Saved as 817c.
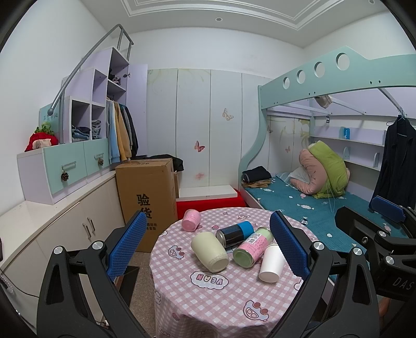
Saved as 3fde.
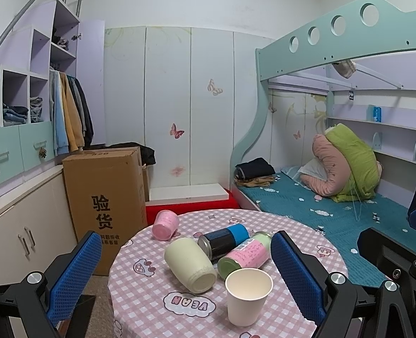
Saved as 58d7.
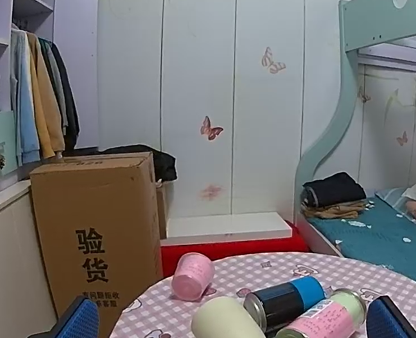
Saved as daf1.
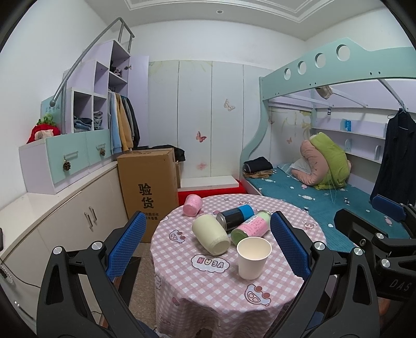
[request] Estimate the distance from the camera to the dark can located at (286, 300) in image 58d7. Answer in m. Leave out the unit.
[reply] 0.451
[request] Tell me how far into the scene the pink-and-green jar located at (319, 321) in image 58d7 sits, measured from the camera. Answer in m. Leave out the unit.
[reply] 0.380
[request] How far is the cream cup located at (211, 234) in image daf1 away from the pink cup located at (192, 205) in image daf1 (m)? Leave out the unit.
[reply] 0.200
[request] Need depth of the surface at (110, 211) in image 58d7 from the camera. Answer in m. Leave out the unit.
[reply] 1.179
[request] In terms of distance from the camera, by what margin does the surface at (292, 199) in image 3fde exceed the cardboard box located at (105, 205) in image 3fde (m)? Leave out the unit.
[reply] 0.386
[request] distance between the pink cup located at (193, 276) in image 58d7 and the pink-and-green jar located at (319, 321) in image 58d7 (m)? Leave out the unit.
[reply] 0.237
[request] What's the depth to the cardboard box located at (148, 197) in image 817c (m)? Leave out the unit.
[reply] 1.168
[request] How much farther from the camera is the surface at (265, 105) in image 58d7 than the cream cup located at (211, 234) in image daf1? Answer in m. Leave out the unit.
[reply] 1.509
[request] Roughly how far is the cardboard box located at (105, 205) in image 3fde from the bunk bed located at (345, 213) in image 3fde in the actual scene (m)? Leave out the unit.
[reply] 1.547
